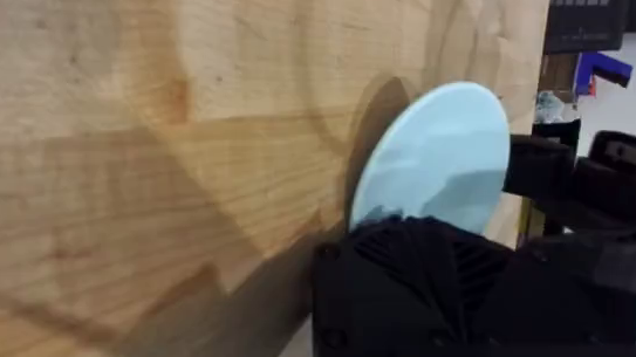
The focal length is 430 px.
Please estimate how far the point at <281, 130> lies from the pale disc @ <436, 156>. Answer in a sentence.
The distance of the point at <281, 130> from the pale disc @ <436, 156> is about 8.9 cm.
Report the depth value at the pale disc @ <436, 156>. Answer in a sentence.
The range from the camera to the pale disc @ <436, 156> is 19.9 cm.
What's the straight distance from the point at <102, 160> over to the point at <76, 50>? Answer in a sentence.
In the real scene, the point at <102, 160> and the point at <76, 50> are separated by 2.2 cm, point to point.
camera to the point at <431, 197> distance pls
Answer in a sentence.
Looking through the camera, the point at <431, 197> is about 20.4 cm away.
